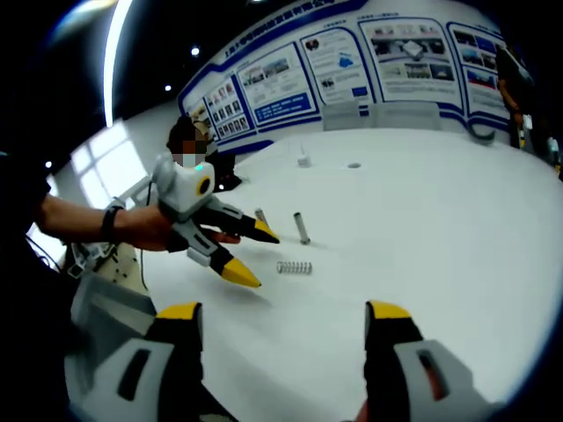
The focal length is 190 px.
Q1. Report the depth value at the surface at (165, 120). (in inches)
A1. 132.6 inches.

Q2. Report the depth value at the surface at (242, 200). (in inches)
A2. 21.1 inches.

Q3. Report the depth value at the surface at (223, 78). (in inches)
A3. 93.9 inches.

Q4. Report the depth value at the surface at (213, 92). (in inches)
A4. 106.4 inches.

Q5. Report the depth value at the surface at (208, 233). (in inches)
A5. 10.1 inches.

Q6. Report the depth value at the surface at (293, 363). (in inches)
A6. 6.0 inches.

